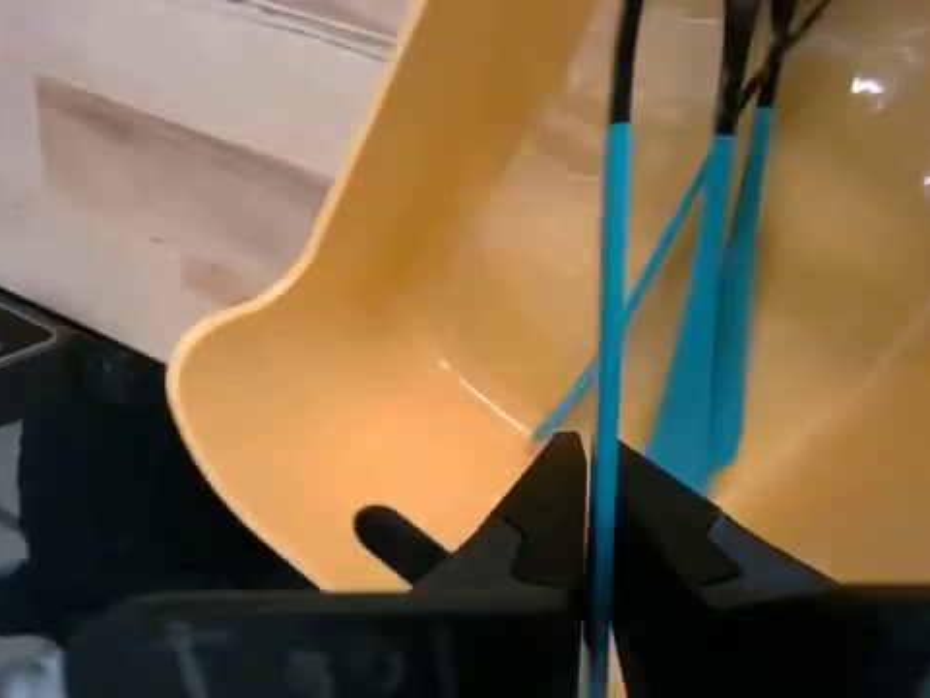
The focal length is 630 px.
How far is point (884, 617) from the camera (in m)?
0.034
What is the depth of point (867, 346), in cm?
15.5
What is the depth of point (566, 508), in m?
0.075
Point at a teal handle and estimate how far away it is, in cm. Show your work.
Pixel: (743, 243)
Endpoints: (721, 465), (754, 116)
Size in the image = √((754 − 721)² + (465 − 116)²) = 351 px
True size ≈ 9.3 cm
Depth = focal length × true size / size in the image = 630 × 9.3 / 351 = 16.7 cm
